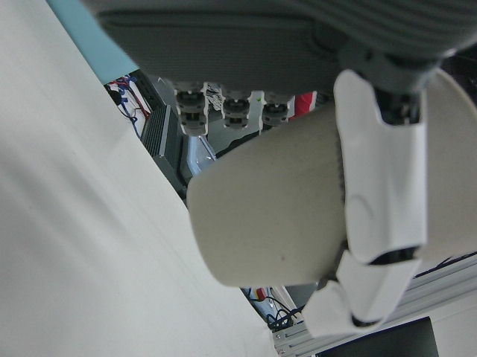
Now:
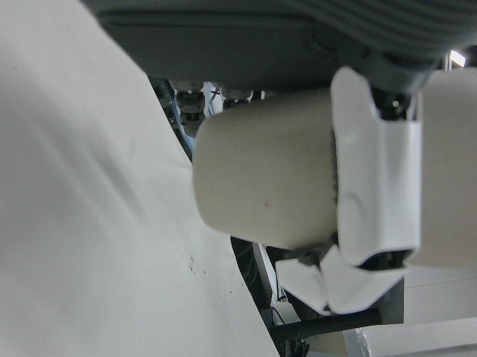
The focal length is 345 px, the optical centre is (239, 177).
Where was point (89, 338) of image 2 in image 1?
out of view
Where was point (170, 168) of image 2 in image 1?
[260, 340]
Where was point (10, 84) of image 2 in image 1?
out of view
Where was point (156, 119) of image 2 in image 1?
[244, 306]
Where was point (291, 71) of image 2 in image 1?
on the gripper
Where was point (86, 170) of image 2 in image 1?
out of view
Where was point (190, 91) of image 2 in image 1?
on the gripper
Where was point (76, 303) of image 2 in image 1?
out of view
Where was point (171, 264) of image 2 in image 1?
out of view
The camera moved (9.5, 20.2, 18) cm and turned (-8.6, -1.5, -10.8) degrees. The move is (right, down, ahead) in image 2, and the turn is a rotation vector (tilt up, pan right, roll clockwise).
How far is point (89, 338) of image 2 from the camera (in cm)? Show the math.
In image 1: out of view, so can't triangulate
Depth by eye ≈ 24.5 cm
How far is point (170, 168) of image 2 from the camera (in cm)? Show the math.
In image 1: (260, 340)
Lens distortion: small
Without the rotation = (260, 340) rotated by (8.6, 1.5, 10.8) degrees = (243, 283)
Disparity in y = 283 - 168 = 115 px
Pixels from centre = 283 - 177 = 106 px
Depth = (focal length · move down - pixels from centre · move ahead) / disparity = (345 · 20.2 - 106 · 18) / 115 = (6969 - 1908) / 115 = 5061 / 115 = 44.0 cm
